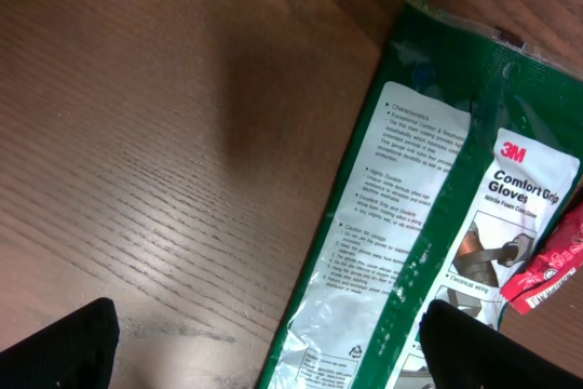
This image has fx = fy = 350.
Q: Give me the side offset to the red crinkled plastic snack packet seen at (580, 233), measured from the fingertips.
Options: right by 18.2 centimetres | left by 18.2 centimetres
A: right by 18.2 centimetres
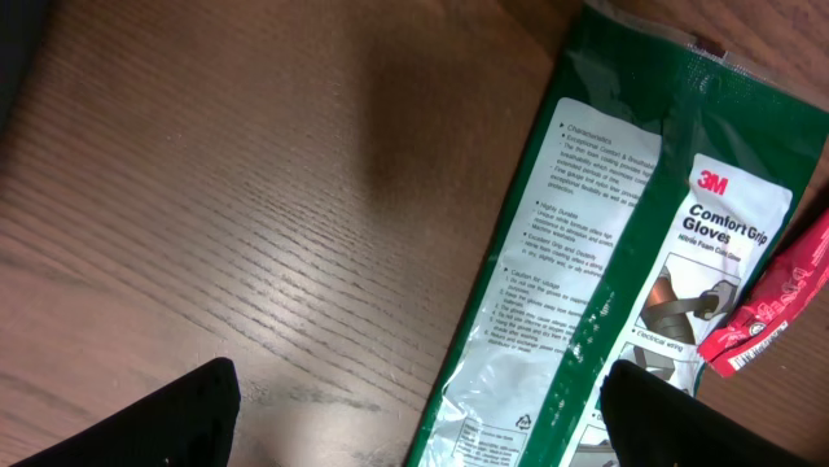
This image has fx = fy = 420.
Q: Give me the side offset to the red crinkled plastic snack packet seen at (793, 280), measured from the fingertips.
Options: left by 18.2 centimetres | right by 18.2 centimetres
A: right by 18.2 centimetres
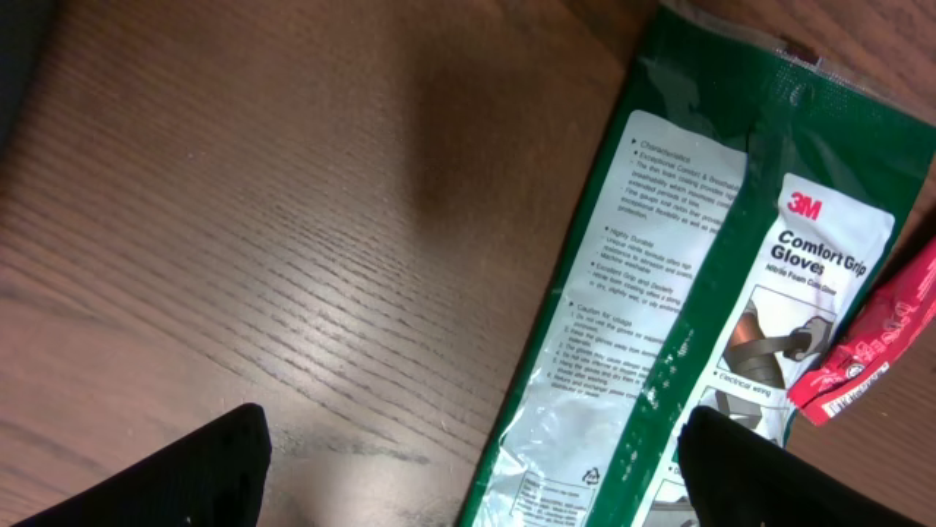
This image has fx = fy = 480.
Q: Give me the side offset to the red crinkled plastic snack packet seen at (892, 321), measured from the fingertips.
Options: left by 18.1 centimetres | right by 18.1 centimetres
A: right by 18.1 centimetres
